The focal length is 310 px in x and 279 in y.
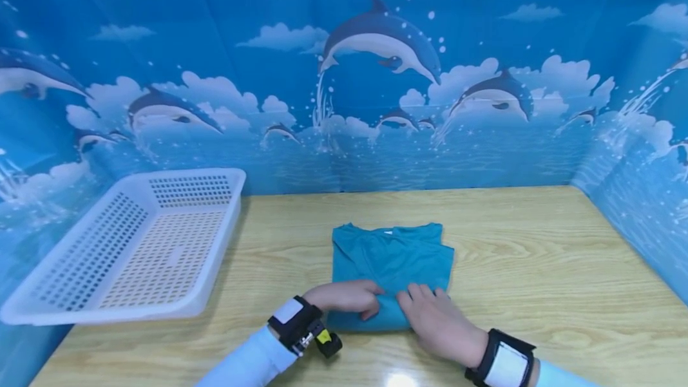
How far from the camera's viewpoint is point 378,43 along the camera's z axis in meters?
0.450

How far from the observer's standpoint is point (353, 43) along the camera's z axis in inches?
17.87

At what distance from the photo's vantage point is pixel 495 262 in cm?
55.7

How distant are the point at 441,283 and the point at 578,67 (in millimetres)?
457

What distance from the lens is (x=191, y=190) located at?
713 millimetres

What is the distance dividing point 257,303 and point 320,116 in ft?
1.248

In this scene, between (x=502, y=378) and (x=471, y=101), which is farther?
(x=471, y=101)

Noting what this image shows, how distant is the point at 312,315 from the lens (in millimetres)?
410

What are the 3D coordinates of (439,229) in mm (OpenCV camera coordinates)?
(195, 81, 613)

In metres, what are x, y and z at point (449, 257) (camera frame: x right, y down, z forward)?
(0.193, 0.130, 0.546)

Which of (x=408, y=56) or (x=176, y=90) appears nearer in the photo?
(x=408, y=56)

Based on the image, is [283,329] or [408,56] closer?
[283,329]

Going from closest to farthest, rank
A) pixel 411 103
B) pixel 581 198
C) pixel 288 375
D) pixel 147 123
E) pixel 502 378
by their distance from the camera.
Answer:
pixel 502 378 → pixel 288 375 → pixel 411 103 → pixel 147 123 → pixel 581 198

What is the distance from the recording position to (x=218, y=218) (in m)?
0.700

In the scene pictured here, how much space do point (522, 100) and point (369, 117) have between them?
278 millimetres

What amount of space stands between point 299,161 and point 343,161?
95 millimetres

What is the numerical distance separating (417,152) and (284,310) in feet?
1.344

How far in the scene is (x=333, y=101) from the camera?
54.9 cm

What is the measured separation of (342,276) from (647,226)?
1.823 feet

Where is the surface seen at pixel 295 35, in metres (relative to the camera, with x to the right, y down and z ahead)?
(-0.071, -0.259, 0.454)

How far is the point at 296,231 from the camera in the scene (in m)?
0.653

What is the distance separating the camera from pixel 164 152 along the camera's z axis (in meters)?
0.652

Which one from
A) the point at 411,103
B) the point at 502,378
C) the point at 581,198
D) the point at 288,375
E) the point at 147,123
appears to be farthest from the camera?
the point at 581,198
